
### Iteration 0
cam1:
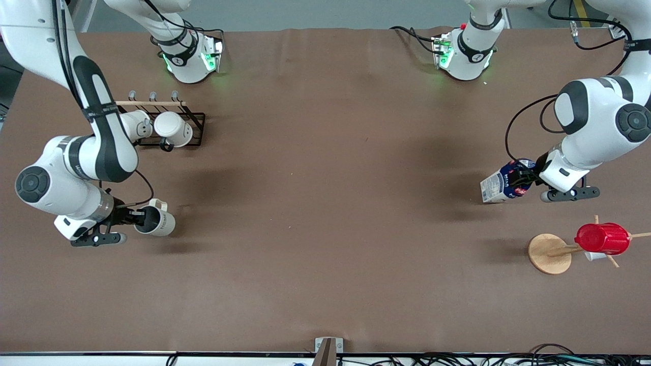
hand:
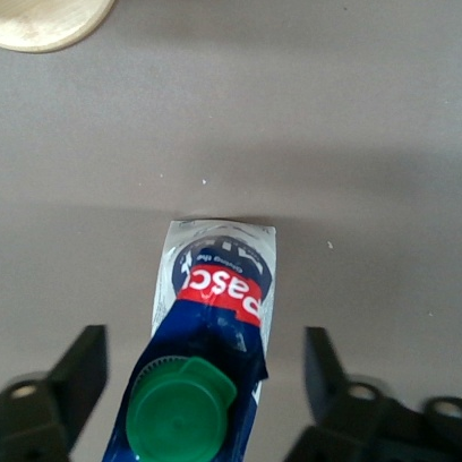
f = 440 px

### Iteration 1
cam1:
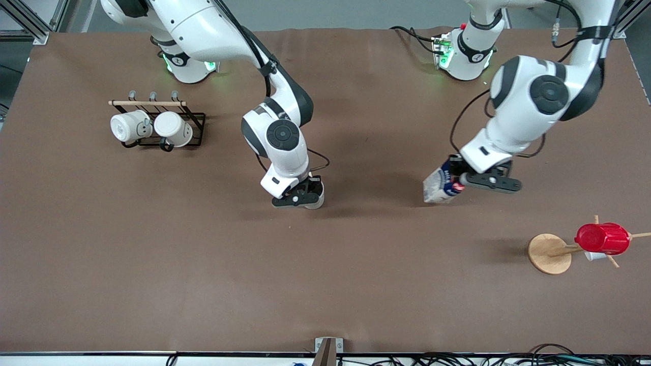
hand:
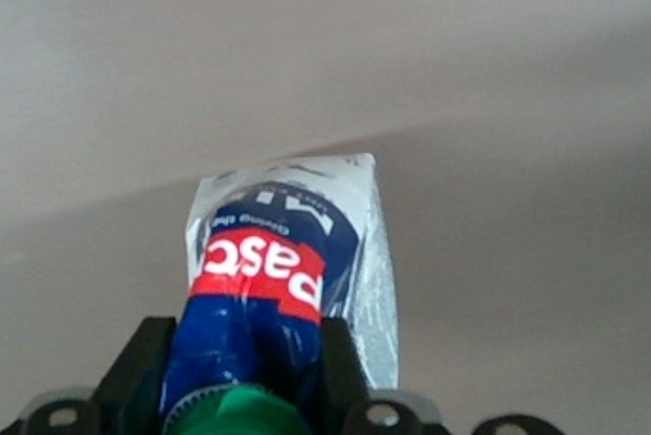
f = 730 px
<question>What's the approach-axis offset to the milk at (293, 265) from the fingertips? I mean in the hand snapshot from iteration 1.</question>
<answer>0.8 centimetres</answer>
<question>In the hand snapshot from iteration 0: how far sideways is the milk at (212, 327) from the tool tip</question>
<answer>Right: 0.4 centimetres</answer>
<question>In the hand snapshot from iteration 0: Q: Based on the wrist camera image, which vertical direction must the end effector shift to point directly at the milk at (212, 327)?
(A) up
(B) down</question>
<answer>(A) up</answer>
